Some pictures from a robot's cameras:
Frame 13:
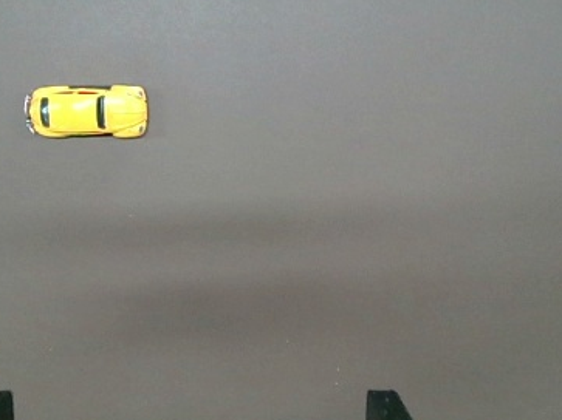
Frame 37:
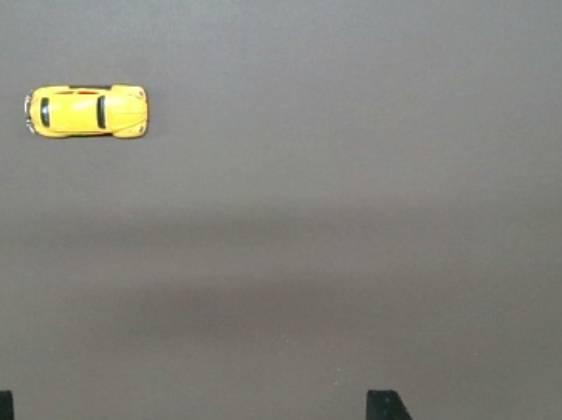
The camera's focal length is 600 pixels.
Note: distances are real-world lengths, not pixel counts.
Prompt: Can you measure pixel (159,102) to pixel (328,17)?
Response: It's about 17.4cm.

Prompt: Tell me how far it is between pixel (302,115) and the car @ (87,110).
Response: About 19.7cm apart.

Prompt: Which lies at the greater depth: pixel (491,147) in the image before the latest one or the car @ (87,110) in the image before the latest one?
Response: Pixel (491,147) in the image before the latest one is the farther one.

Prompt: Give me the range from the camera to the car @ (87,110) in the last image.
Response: The depth is 51.3cm.

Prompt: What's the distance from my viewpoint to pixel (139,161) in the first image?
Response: 55.8cm from the camera.

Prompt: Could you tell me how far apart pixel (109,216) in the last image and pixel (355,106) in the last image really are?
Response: About 25.7cm, straight-line.

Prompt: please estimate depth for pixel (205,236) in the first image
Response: Maybe 58.1cm.

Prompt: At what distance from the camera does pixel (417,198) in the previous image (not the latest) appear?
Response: I'd estimate 59.6cm.

